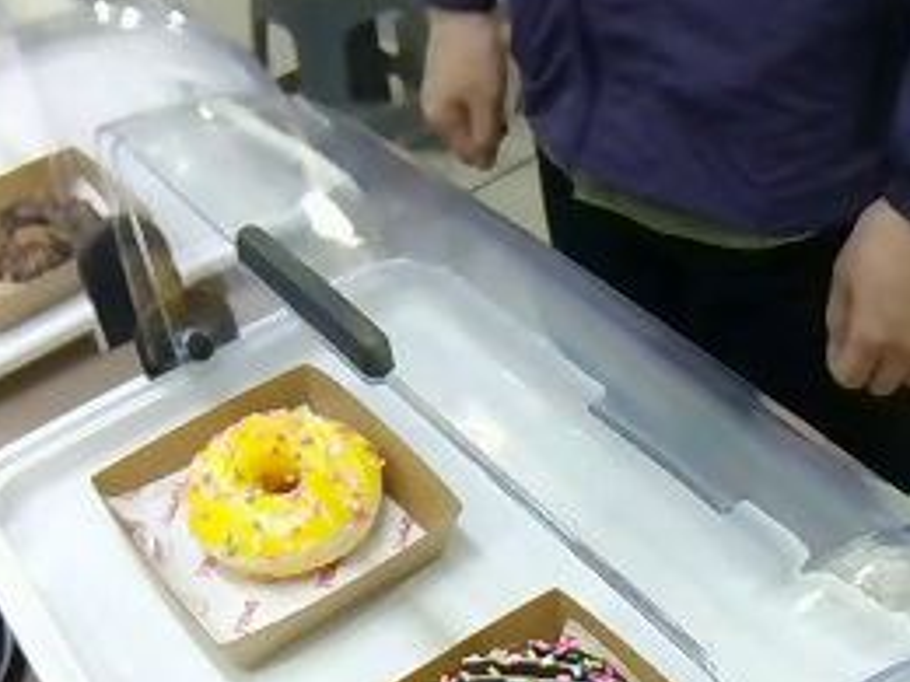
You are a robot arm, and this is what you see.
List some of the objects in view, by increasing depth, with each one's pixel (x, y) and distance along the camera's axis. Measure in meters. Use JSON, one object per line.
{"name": "cardboard food tray", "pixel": [250, 624], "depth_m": 0.563}
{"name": "yellow donut", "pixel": [295, 491], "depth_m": 0.599}

